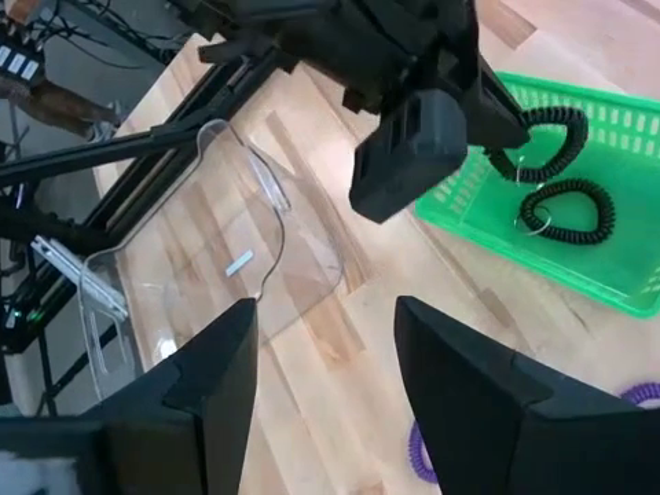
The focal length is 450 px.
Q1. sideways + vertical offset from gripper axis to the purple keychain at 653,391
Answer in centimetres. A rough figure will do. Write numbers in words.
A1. right: twenty centimetres, down: twelve centimetres

